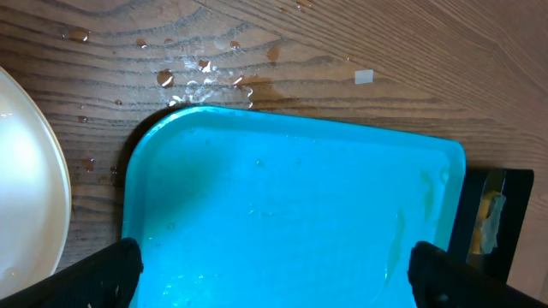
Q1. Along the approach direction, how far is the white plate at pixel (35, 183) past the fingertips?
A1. Roughly 0.050 m.

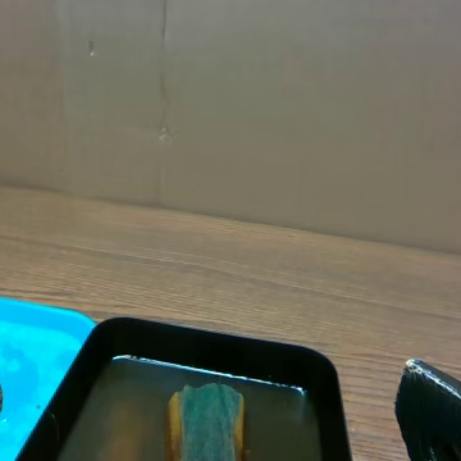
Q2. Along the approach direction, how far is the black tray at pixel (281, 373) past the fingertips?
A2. Roughly 0.181 m.

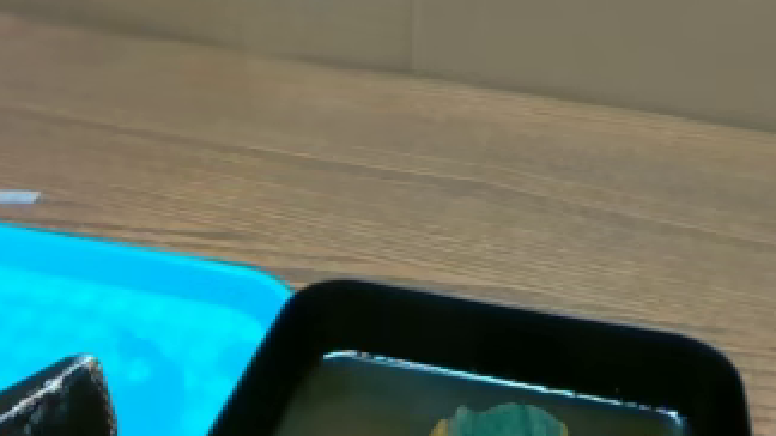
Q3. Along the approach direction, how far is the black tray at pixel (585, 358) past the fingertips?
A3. Roughly 0.186 m.

